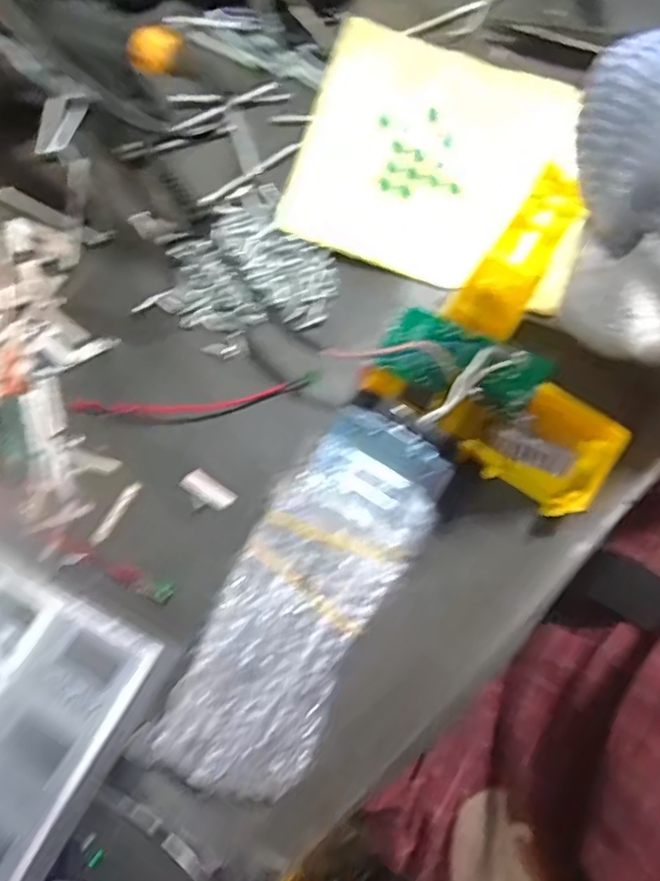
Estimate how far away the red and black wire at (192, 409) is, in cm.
32.3
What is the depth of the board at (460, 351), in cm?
29.7
